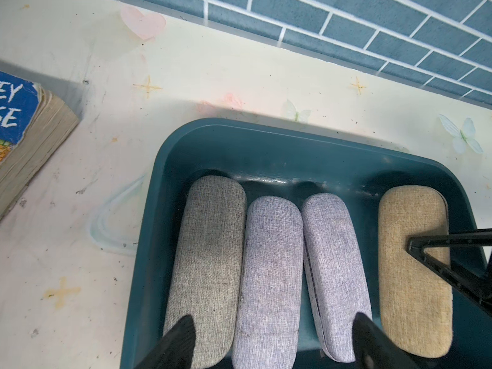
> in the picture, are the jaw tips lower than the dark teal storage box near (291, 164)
Yes
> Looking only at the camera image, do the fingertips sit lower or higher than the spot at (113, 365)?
Higher
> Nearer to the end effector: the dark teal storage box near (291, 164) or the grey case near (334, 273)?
The grey case
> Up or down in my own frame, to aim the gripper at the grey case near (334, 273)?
Down
